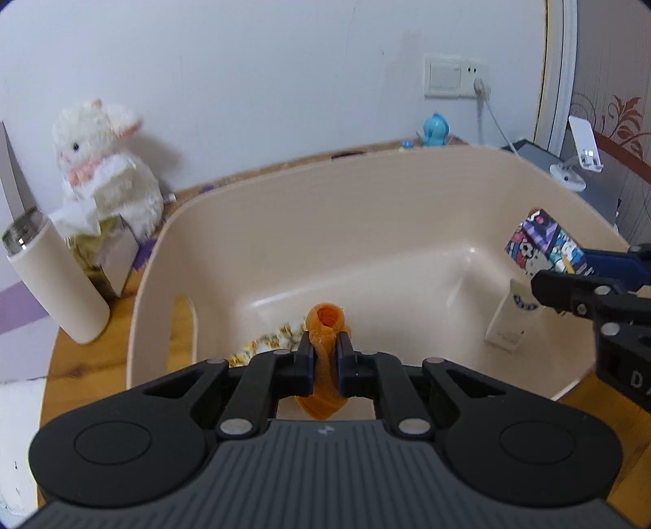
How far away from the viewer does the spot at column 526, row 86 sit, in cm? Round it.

54 cm, roughly.

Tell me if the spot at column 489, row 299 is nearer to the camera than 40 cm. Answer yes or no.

Yes.

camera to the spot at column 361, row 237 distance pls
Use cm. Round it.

Maybe 28 cm.

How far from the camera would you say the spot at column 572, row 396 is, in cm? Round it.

18 cm from the camera.

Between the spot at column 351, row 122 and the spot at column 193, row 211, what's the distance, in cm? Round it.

Close to 41 cm.

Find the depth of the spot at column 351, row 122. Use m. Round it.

Depth: 0.51 m.

